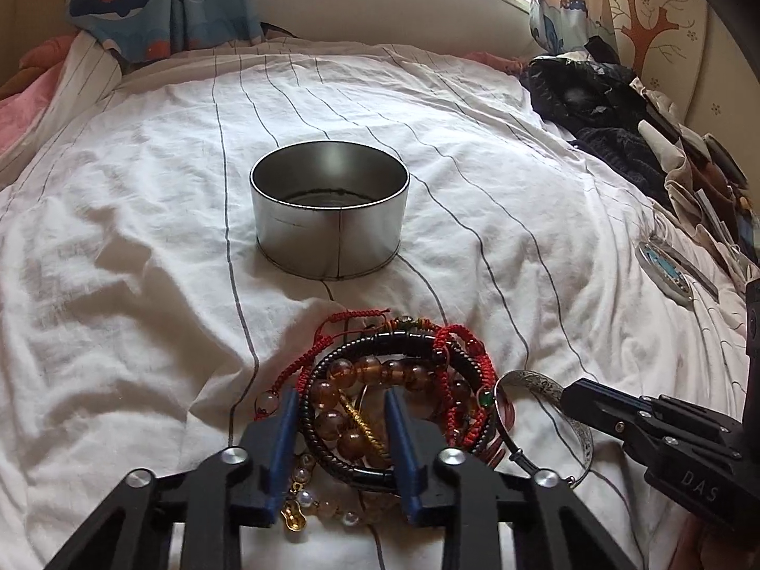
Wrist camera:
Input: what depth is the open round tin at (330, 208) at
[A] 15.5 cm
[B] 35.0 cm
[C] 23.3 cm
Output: [A]
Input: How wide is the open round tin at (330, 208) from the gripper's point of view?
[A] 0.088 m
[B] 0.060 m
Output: [A]
